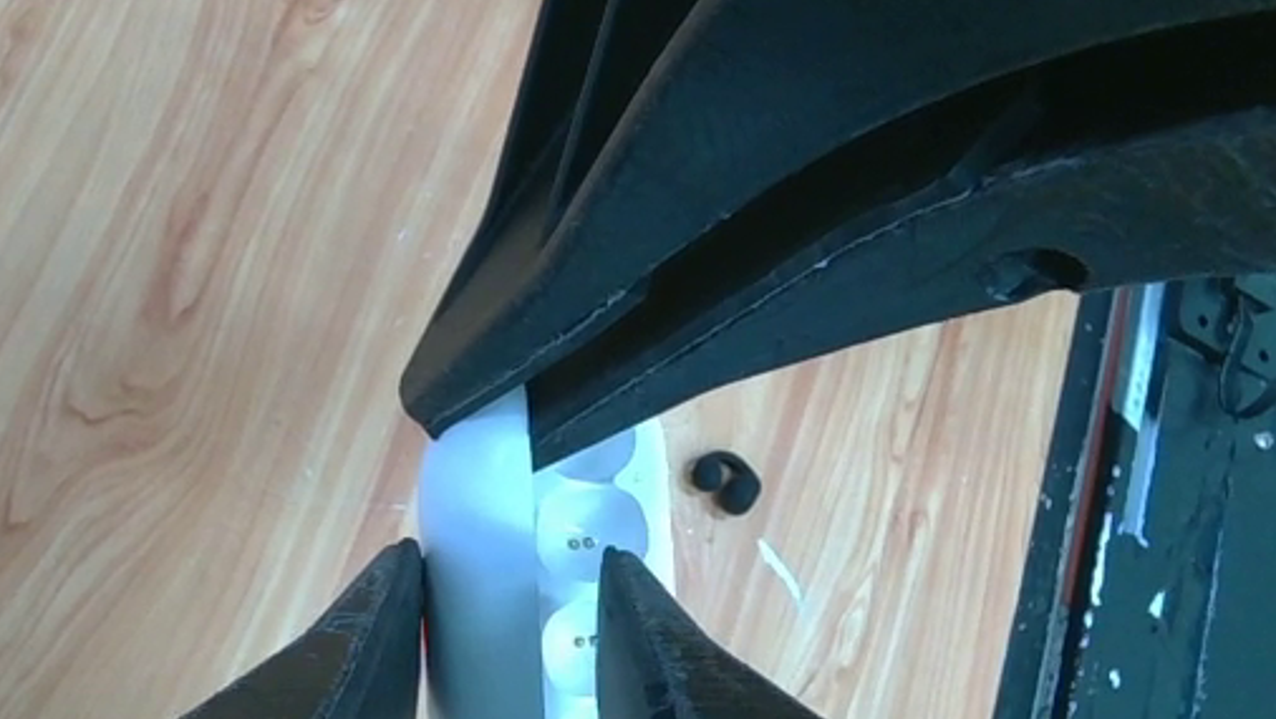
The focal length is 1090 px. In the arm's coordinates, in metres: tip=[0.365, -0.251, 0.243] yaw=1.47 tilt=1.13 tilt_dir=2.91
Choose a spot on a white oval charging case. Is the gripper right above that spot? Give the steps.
White oval charging case: at (518, 531)
Going straight down, the gripper lands at: (508, 569)
Error right in the picture ≈ -0.003 m
Error up in the picture ≈ 0.003 m
Picture right, in the arm's axes = (cos(yaw), sin(yaw)) = (cos(1.47), sin(1.47)) = (0.101, 0.995)
Picture up, in the arm's axes = (-sin(yaw), cos(yaw)) = (-0.995, 0.101)
Move = error right * picture right + error up * picture up = -0.003 * (0.101, 0.995) + 0.003 * (-0.995, 0.101) = (-0.003, -0.003) m
Target = tip + move = (0.365, -0.251) + (-0.003, -0.003) = (0.362, -0.254) m
Distance to move = sqrt((-0.003)^2 + (-0.003)^2) = 0.004 m
Lined up (within 0.02 m)? 0.004 < 0.02, so yes
